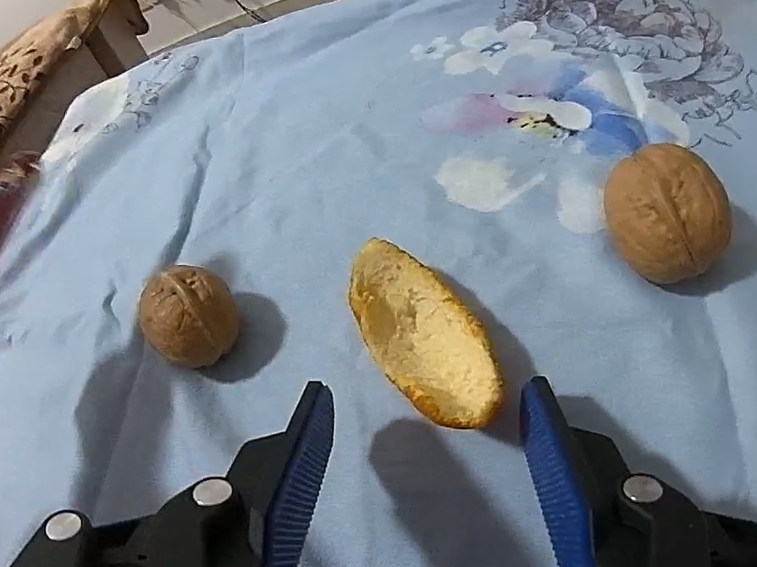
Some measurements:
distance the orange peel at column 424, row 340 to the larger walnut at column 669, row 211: 7.1 centimeters.
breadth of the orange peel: 2.8 centimeters.
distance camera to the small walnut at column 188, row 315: 14.7 centimeters.
